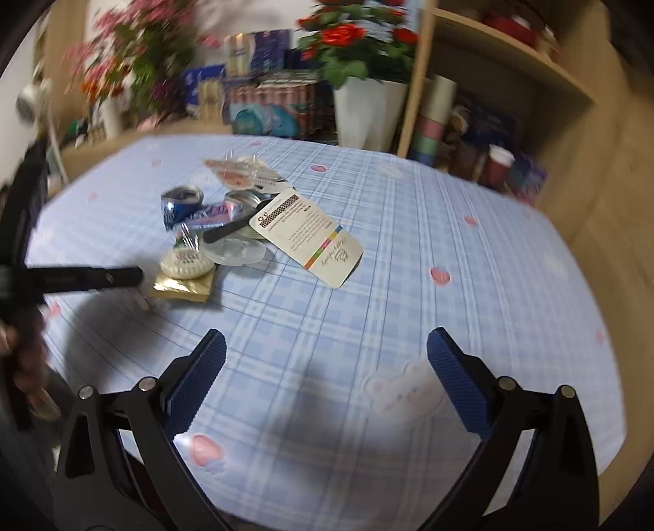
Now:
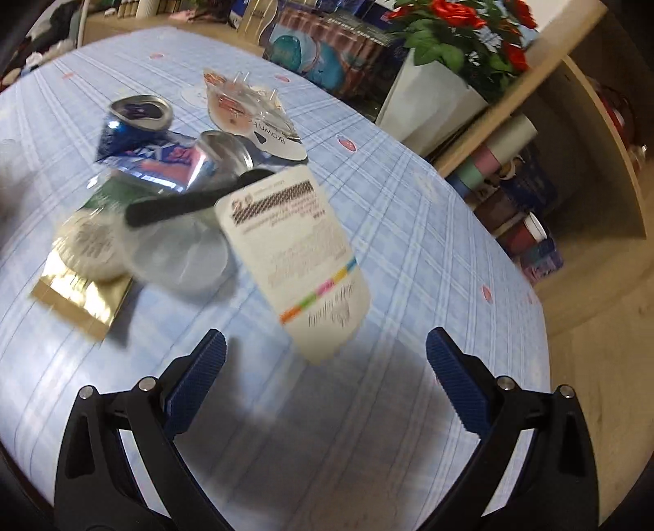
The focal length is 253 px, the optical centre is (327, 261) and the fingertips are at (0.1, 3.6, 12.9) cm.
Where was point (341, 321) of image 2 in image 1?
[343, 259]
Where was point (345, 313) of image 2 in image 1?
[344, 255]
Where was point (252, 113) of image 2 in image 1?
[247, 175]
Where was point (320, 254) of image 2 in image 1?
[316, 228]
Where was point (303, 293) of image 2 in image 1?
[313, 249]
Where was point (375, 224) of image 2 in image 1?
[354, 207]
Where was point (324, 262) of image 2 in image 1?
[319, 231]
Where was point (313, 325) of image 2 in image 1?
[326, 265]
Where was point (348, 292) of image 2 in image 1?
[342, 244]
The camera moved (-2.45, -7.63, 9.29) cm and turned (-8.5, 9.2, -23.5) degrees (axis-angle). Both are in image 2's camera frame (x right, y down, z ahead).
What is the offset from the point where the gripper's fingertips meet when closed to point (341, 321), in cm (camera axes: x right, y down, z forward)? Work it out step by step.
In image 1: (343, 259)
Lens distortion: small
Corrected for the turn = (343, 259) rotated by (8.5, -9.2, 23.5) degrees = (310, 220)
Parallax in y = 220 - 321 = -101 px
Pixels from centre = 220 - 261 = -41 px
Depth = (focal length * move down - pixels from centre * move ahead) / parallax = (253 * (-7.63) - (-41) * 9.29) / (-101) = (-1930.39 - (-380.89)) / (-101) = -1549.5 / (-101) = 15.3 cm
Right of the camera = (x - centre x) * depth / focal length = (341 - 327) * 15.3 / 253 = 0.8 cm
Down from the camera = (y - centre y) * depth / focal length = (321 - 261) * 15.3 / 253 = 3.6 cm
From the fingertips = (right, down, depth) - fingertips = (0.8, 3.6, 15.3) - (0.1, 3.6, 12.9) = (0.7, 0.0, 2.4) cm
Between the fingers? no
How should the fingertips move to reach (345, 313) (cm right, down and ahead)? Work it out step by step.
In image 1: (344, 255)
Lens distortion: small
Corrected for the turn = (344, 255) rotated by (8.5, -9.2, 23.5) degrees = (313, 217)
Parallax in y = 217 - 313 = -96 px
Pixels from centre = 217 - 261 = -44 px
Depth = (focal length * move down - pixels from centre * move ahead) / parallax = (253 * (-7.63) - (-44) * 9.29) / (-96) = (-1930.39 - (-408.76)) / (-96) = -1521.63 / (-96) = 15.9 cm
Right of the camera = (x - centre x) * depth / focal length = (345 - 327) * 15.9 / 253 = 1.1 cm
Down from the camera = (y - centre y) * depth / focal length = (313 - 261) * 15.9 / 253 = 3.3 cm
From the fingertips = (right, down, depth) - fingertips = (1.1, 3.3, 15.9) - (0.1, 3.6, 12.9) = (1.0, -0.3, 3.0) cm
Between the fingers? no
